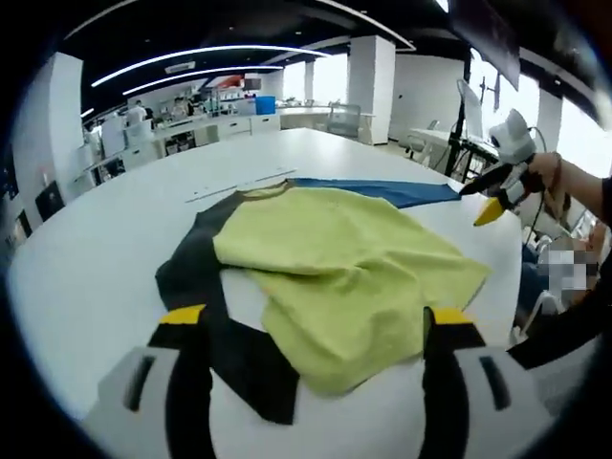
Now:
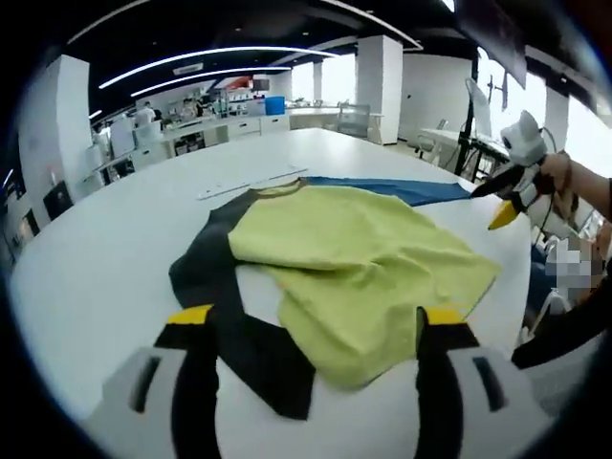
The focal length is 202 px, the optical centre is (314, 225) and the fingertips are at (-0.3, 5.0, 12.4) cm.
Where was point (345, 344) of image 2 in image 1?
[329, 351]
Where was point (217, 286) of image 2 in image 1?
[202, 291]
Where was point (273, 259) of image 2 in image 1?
[258, 264]
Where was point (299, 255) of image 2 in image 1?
[284, 260]
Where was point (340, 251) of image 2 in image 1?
[325, 255]
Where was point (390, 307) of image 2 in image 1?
[375, 313]
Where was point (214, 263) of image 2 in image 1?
[198, 269]
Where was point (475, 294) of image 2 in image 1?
[464, 297]
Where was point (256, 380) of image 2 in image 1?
[243, 386]
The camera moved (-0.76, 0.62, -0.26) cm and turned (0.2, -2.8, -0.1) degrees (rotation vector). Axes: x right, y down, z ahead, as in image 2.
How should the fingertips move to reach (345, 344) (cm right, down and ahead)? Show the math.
In image 1: (329, 351)
Lens distortion: too large to triangulate
Depth ~ 15.3 cm
Right of the camera ~ 2.7 cm
Down from the camera ~ 10.5 cm
From the fingertips = (right, down, depth) - fingertips = (2.7, 10.5, 15.3) - (-0.3, 5.0, 12.4) = (3.0, 5.5, 2.9) cm
Between the fingers? no
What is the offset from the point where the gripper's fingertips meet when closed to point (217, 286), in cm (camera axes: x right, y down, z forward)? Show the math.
In image 1: (202, 291)
Lens distortion: too large to triangulate
Depth ~ 20.9 cm
Right of the camera ~ -11.4 cm
Down from the camera ~ 7.2 cm
From the fingertips = (right, down, depth) - fingertips = (-11.4, 7.2, 20.9) - (-0.3, 5.0, 12.4) = (-11.1, 2.2, 8.5) cm
Between the fingers? no
